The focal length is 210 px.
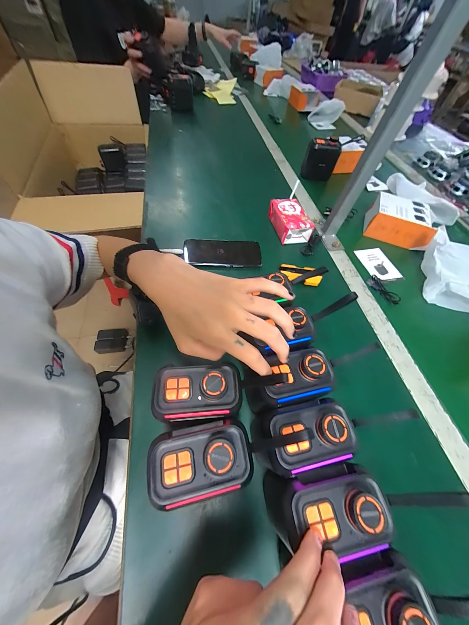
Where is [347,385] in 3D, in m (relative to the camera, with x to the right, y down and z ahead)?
(0.162, 0.106, 0.304)

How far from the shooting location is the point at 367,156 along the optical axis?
1.168 feet

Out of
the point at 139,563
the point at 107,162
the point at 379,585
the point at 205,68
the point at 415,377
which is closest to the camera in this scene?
the point at 379,585

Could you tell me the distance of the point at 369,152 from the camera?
35.2 cm

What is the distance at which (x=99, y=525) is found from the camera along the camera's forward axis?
0.291 meters

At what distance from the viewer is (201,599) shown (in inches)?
5.35

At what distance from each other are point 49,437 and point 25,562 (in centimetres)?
7.8

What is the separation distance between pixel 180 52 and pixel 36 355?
73.63 inches

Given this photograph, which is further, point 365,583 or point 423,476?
point 423,476

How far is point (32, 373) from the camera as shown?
0.183 meters

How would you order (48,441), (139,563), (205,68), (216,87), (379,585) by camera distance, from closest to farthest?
(379,585)
(48,441)
(139,563)
(216,87)
(205,68)

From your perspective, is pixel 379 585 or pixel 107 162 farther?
pixel 107 162

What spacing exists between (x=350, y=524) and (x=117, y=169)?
1.295m

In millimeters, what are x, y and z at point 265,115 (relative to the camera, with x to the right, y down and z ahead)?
(137, -867, 930)

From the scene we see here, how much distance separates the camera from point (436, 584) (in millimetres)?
233

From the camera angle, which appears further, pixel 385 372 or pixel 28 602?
pixel 385 372

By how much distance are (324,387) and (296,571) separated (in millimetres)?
133

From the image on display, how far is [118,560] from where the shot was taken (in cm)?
29.7

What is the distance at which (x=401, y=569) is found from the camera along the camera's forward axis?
15.4 centimetres

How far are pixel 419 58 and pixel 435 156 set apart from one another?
710 millimetres

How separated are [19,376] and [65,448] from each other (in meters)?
0.081

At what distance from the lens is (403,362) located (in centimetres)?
34.1

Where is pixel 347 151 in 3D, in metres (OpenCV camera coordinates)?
(0.341, -0.484, 0.635)
